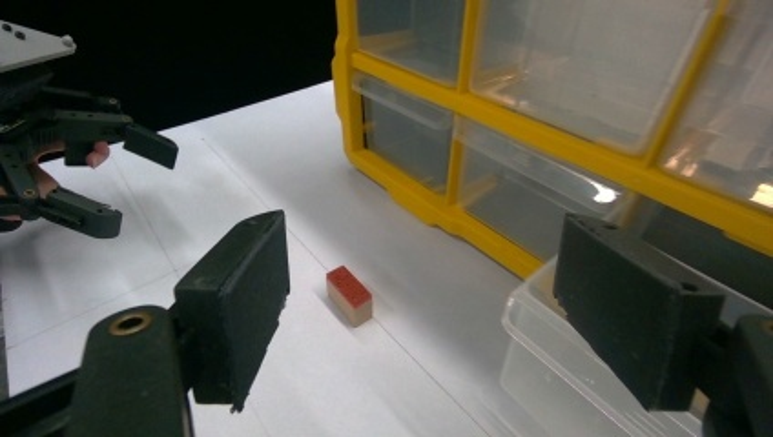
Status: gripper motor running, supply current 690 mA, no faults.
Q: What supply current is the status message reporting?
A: 690 mA
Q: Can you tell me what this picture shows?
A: A gripper's dark fingers are held over a white table with a small red-topped block and a yellow-framed unit of clear drawers, one of them pulled open, while another gripper is visible at the left.
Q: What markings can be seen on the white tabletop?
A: Thin straight lines
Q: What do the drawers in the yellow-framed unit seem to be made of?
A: They seem to be made of clear plastic.
Q: Figure out the length of the block at (x=350, y=295). Give it in cm. Return JSON.
A: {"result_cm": 4.2}
Q: For a two-finger grasp, how wide is the block at (x=350, y=295), in cm? Return JSON.
A: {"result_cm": 2.2}
